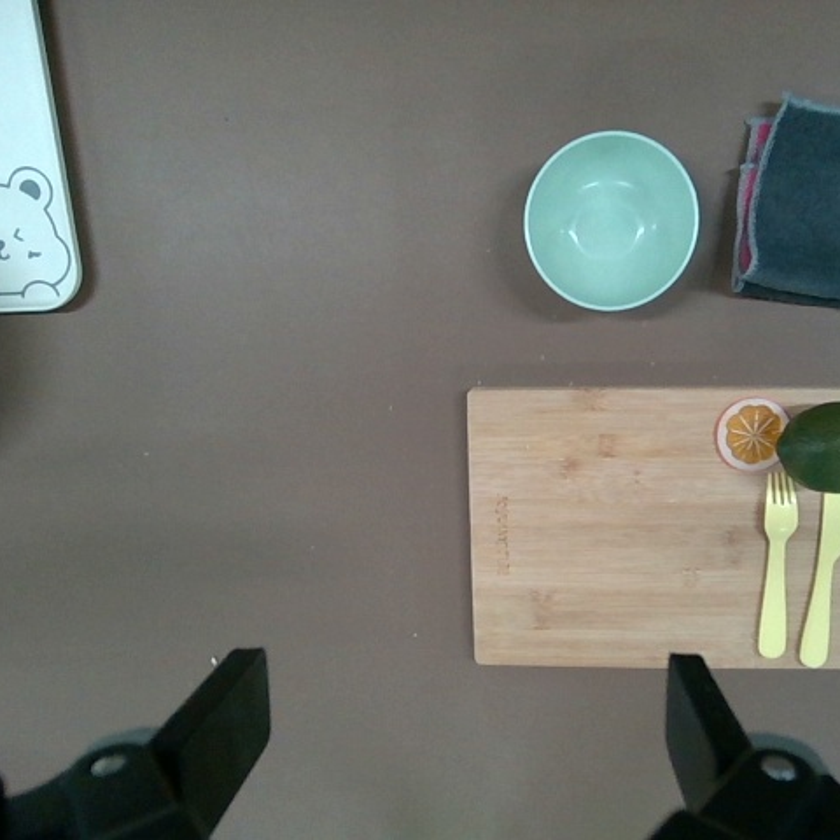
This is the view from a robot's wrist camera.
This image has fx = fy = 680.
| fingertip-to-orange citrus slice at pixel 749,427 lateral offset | 193 mm right |
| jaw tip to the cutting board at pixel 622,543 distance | 402 mm |
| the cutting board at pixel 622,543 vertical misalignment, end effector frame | 83 mm down |
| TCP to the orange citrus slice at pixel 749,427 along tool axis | 362 mm |
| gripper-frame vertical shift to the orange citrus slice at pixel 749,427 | 14 mm up |
